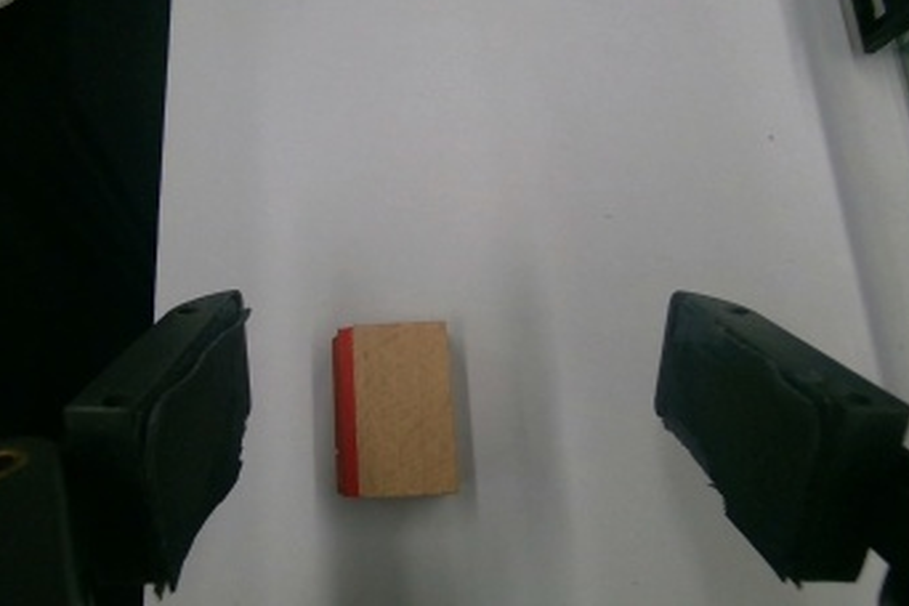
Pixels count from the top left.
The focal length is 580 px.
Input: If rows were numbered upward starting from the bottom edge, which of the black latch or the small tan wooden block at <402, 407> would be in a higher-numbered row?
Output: the black latch
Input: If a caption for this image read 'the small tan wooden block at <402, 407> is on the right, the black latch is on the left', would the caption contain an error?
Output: yes
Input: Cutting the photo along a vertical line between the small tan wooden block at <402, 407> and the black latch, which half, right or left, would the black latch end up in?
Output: right
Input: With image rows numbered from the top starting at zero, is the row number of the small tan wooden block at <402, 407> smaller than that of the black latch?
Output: no
